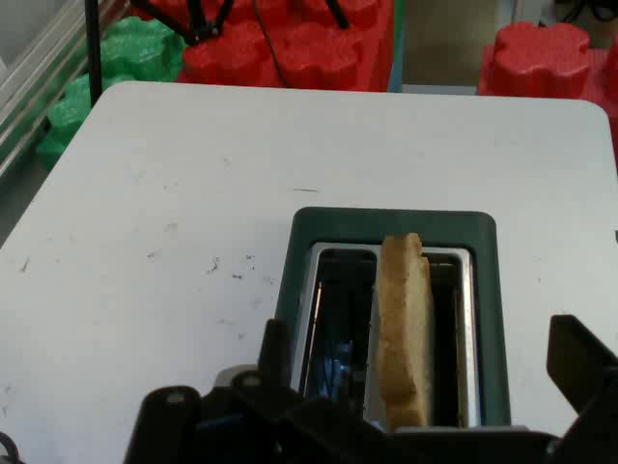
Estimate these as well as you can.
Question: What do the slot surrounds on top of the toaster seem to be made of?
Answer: Shiny metal

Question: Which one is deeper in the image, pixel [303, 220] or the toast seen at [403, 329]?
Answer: Pixel [303, 220]

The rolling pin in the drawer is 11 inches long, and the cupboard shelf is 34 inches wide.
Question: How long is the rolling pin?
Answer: The rolling pin is 11 inches long.

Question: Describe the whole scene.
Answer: A dark green toaster sits on a white table with a slice of bread standing in its right-hand slot. Black gripper parts show along the bottom of the view. Behind the table are large, bumpy red and green blocks.

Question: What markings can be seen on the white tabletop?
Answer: The white surface has scattered small dark scuffs and smudges.

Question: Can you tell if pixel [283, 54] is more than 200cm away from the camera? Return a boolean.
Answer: False

